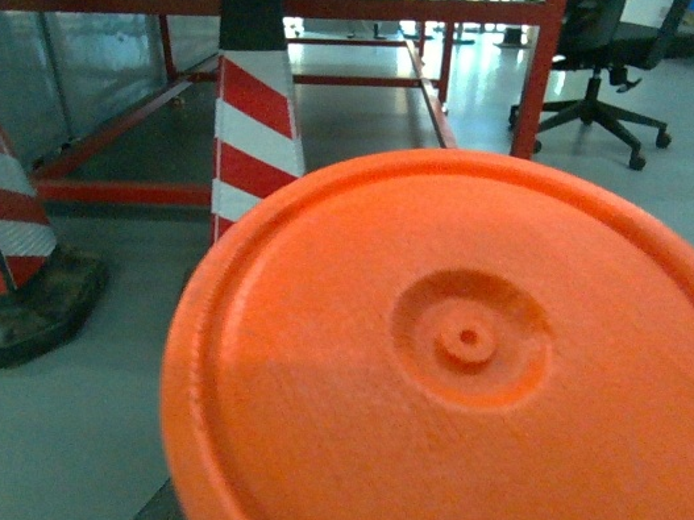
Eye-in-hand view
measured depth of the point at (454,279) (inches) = 3.3
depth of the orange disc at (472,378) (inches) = 3.0
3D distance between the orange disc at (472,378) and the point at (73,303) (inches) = 42.7
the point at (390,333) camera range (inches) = 3.1
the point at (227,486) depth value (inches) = 2.7
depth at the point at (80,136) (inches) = 71.2
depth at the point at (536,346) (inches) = 3.1
